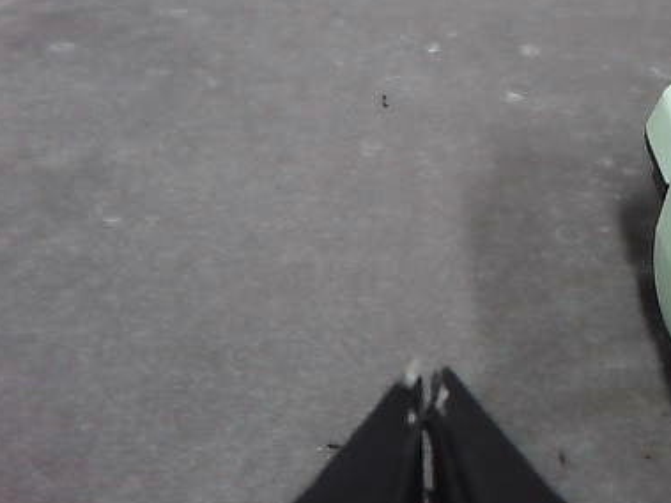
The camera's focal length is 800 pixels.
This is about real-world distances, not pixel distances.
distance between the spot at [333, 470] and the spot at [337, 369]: 19.8 centimeters.
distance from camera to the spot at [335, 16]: 56.5 centimeters.
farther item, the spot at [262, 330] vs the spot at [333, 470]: The spot at [262, 330].
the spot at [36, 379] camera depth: 29.5 centimeters.
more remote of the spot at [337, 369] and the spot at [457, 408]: The spot at [337, 369].
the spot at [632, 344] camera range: 29.2 centimeters.
